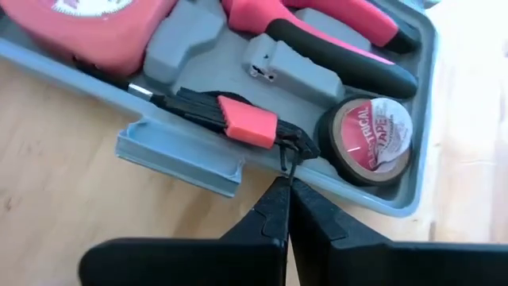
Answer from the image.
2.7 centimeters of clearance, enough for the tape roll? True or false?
false

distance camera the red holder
9 centimeters

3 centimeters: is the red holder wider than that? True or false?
false

